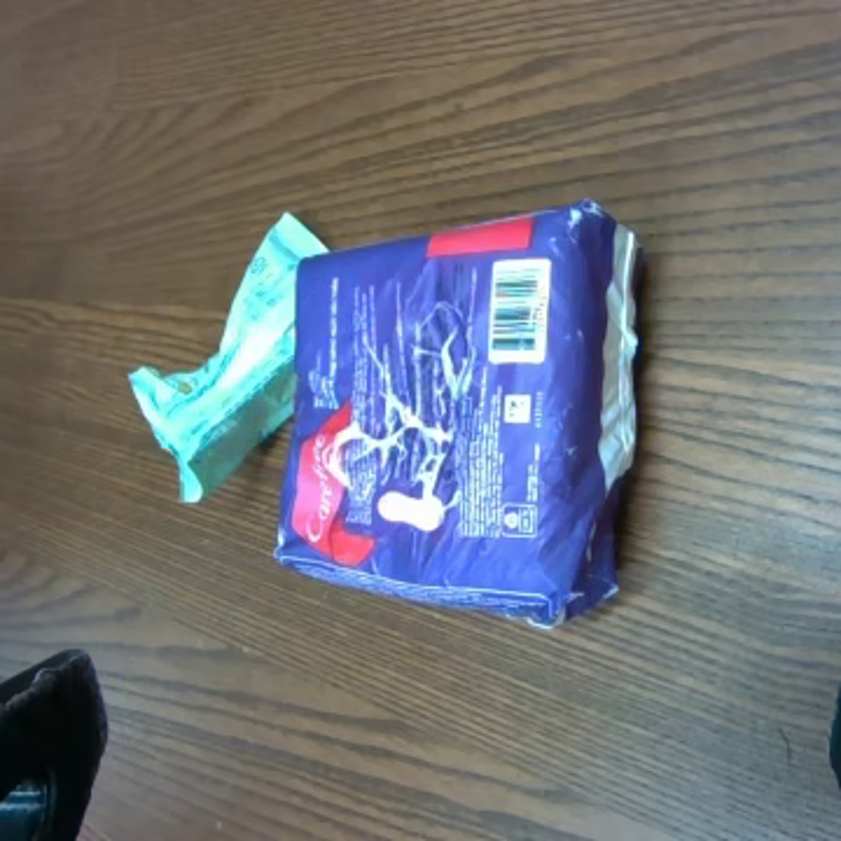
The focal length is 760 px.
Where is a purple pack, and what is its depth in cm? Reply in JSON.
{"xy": [461, 447], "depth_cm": 24.3}
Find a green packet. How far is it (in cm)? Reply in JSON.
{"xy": [218, 407], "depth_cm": 34.1}
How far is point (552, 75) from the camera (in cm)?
31.5
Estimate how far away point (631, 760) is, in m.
0.262
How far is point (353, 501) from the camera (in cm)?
26.5
